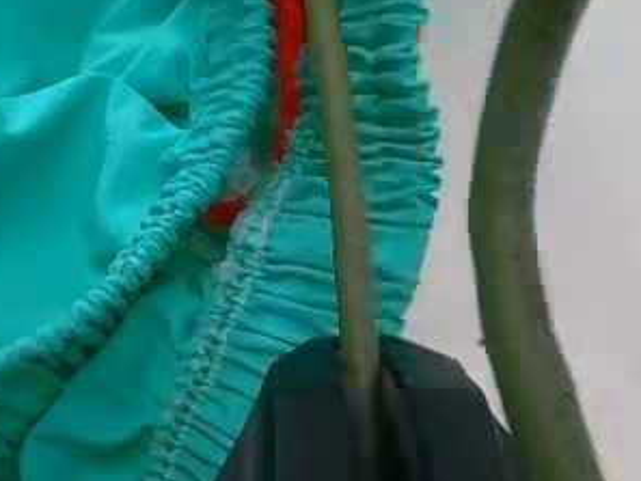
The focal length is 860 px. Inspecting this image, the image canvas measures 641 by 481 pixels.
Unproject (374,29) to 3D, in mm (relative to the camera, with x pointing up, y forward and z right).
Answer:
(25, 104, 6)

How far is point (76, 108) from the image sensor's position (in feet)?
0.480

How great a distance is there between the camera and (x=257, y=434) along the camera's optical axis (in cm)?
6.9

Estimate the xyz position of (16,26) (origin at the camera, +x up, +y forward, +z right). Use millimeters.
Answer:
(41, 160, -58)

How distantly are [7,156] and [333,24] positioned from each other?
6.9 cm

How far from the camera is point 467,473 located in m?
0.065

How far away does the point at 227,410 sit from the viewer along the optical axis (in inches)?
4.15

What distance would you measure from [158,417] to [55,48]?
0.081 meters

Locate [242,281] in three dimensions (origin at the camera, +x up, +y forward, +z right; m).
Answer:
(-0.005, 0.106, -0.010)

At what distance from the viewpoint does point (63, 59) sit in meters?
0.159

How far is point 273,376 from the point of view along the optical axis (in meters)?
0.077

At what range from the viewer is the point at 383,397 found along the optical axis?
74 millimetres

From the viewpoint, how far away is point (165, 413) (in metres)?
0.112

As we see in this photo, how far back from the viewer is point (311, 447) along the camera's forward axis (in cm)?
6.7
